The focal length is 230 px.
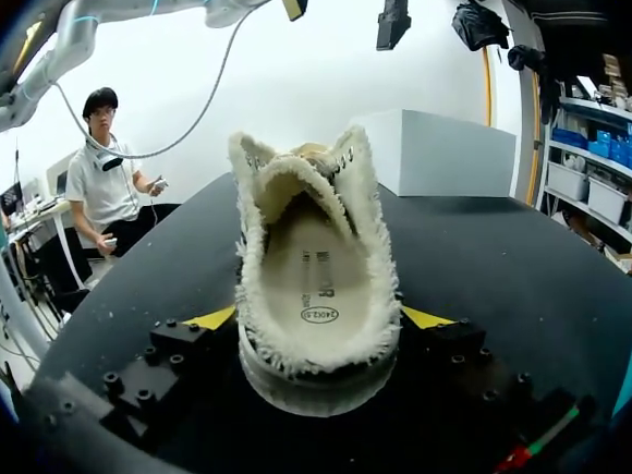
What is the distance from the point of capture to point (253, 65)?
1061 mm

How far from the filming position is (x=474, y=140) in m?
0.307

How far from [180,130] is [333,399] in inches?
62.22

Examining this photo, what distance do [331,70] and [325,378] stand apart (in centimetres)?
143.4

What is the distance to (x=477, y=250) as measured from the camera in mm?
191

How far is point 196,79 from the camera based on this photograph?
1.031 m

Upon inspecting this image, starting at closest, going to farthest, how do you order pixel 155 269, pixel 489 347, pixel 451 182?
pixel 489 347
pixel 155 269
pixel 451 182

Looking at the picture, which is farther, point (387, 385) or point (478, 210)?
point (478, 210)

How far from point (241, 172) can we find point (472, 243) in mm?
228

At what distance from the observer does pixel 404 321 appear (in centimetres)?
9.7

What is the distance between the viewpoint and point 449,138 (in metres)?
0.307

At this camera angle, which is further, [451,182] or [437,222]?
[451,182]

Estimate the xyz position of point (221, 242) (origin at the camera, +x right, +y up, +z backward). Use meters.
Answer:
(-0.097, -0.006, -0.223)

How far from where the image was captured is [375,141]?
42.3cm

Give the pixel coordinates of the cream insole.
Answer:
[318,287]

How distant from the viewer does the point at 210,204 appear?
352 millimetres

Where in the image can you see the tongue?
(298, 179)

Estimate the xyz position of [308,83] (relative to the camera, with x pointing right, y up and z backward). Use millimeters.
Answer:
(-45, 896, -1123)

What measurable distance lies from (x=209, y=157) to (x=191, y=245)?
4.268ft
